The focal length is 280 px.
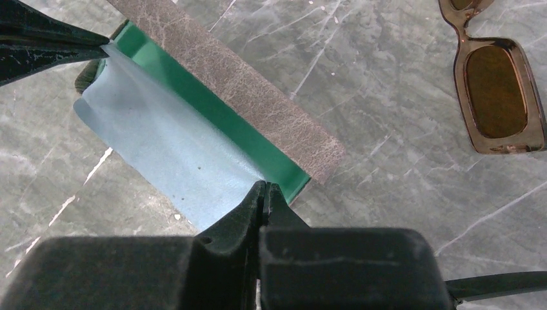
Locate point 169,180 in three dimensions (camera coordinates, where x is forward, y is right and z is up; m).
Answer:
(0.180, -0.070, -0.017)

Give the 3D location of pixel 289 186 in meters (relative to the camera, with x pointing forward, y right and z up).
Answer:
(0.177, 0.007, -0.021)

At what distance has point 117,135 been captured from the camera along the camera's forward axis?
0.183m

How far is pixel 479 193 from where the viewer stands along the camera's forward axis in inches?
6.83

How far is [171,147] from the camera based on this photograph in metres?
0.178

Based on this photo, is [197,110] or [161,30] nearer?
[161,30]

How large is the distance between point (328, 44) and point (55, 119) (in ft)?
0.674

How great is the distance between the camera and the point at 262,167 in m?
0.185

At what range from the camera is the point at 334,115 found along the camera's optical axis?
0.184 metres

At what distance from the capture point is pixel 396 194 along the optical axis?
17.9 cm

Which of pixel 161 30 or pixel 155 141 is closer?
pixel 161 30

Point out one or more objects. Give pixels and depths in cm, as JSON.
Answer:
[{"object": "case", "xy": [258, 97], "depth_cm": 10.4}]

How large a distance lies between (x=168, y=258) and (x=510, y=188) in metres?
0.210

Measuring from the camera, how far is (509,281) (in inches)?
5.87

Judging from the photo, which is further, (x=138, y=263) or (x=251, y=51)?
(x=251, y=51)

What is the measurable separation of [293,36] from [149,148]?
0.120 meters

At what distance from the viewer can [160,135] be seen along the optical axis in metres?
0.179

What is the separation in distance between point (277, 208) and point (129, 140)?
0.426ft
